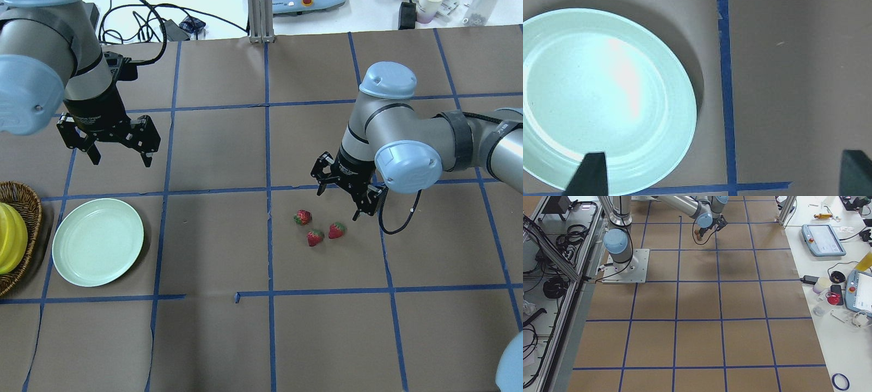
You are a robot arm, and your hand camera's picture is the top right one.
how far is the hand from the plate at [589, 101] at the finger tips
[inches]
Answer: 9.6 in
